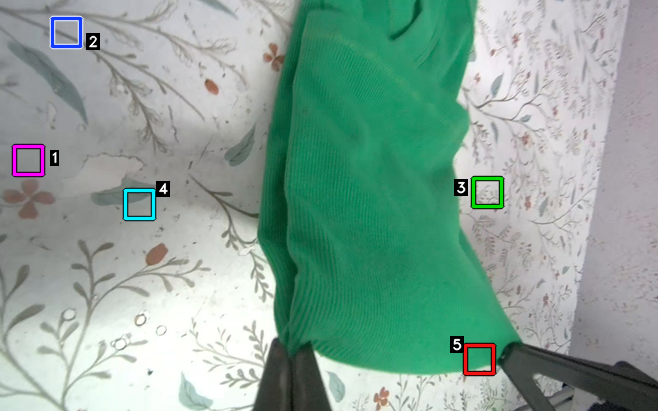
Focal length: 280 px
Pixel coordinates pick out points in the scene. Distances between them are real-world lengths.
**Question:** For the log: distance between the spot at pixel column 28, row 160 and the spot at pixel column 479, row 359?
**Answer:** 25.0 cm

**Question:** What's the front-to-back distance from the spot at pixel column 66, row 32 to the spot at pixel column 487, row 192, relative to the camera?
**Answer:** 22.5 cm

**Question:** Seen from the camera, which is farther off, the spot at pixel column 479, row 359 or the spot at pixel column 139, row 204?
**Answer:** The spot at pixel column 479, row 359

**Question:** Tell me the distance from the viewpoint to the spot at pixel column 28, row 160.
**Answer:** 9.7 cm

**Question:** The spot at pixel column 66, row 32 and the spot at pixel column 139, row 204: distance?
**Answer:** 7.2 cm

